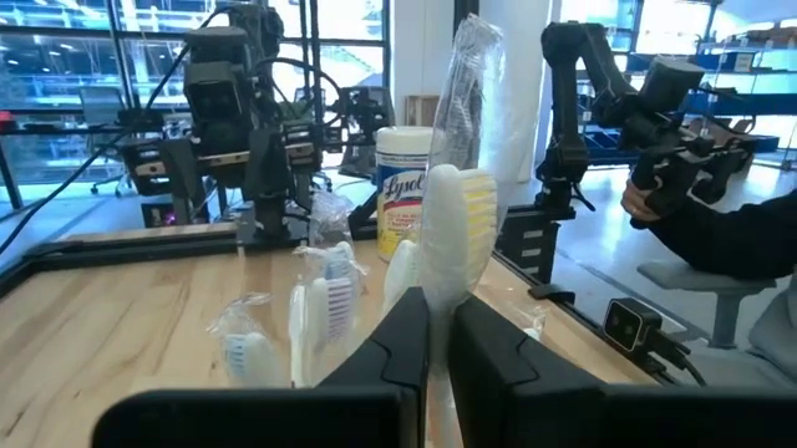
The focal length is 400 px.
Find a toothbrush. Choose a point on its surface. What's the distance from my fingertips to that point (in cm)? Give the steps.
Where the fingertips would meet: at (438, 298), depth ~ 11.0 cm
Toothbrush: at (461, 197), depth ~ 8.9 cm
Forward = object depth - fingertip depth = 8.9 - 11.0 = -2.1 cm
Right of the fingertips ~ 0.3 cm
Down from the fingertips ~ -2.6 cm
Total distance = sqrt(forward**2 + right**2 + down**2) = sqrt((-2.1)**2 + 0.3**2 + (-2.6)**2) = 3.4 cm
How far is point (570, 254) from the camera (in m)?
2.599
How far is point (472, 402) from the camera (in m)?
0.076
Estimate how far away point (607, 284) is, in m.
2.233
